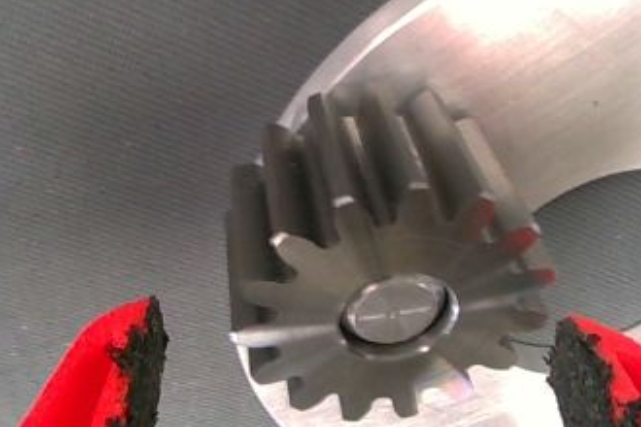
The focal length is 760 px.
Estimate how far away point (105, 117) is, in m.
0.110
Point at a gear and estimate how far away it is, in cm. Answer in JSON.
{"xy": [389, 264], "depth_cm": 8.8}
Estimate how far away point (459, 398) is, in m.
0.149
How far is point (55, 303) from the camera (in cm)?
13.0
